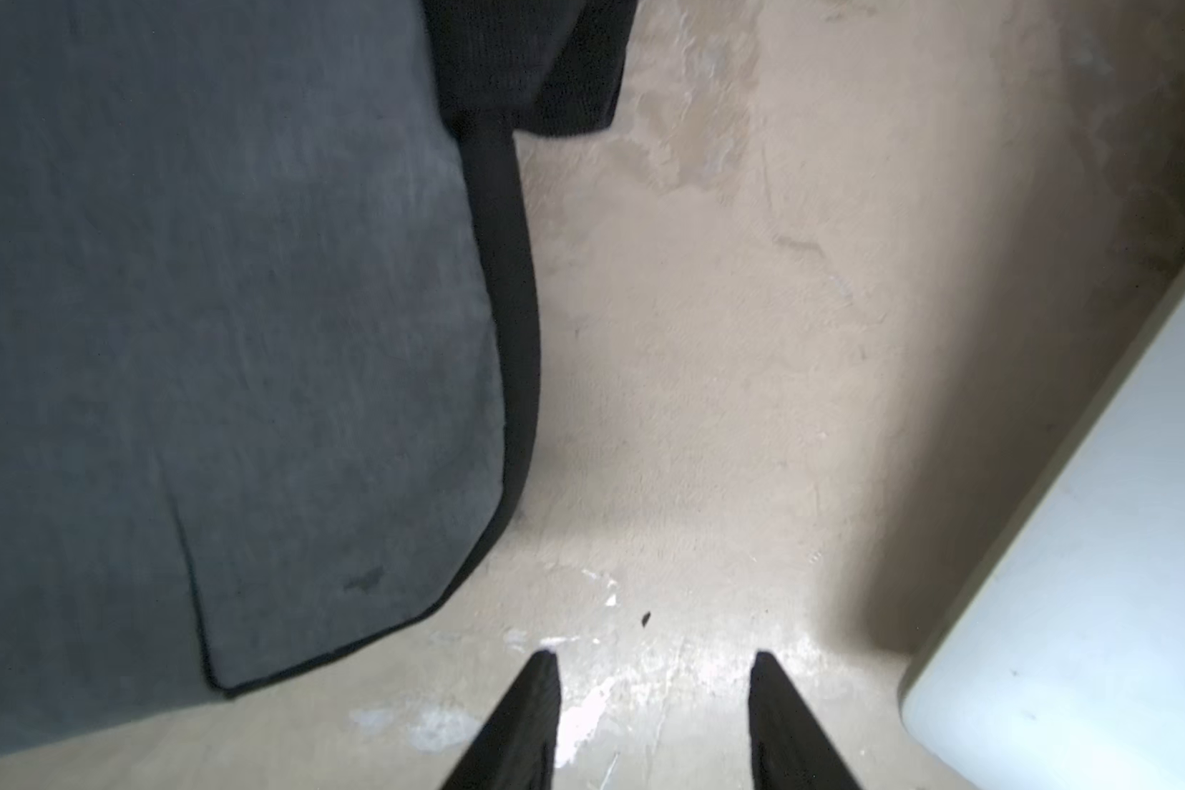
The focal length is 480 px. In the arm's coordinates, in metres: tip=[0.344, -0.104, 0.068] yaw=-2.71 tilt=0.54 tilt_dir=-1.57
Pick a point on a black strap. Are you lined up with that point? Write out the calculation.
Black strap: pixel (505, 287)
Where the gripper would land: (622, 590)
Error right in the picture ~ -0.032 m
Error up in the picture ~ 0.081 m
Picture right, in the arm's axes = (cos(yaw), sin(yaw)) = (cos(-2.71), sin(-2.71)) = (-0.908, -0.418)
Picture up, in the arm's axes = (-sin(yaw), cos(yaw)) = (0.418, -0.908)
Move = error right * picture right + error up * picture up = -0.032 * (-0.908, -0.418) + 0.081 * (0.418, -0.908) = (0.063, -0.060) m
Target = tip + move = (0.344, -0.104) + (0.063, -0.060) = (0.407, -0.164) m
Distance to move = sqrt(0.063**2 + (-0.060)**2) = 0.087 m
Lined up (within 0.02 m)? 0.087 >= 0.02, so no
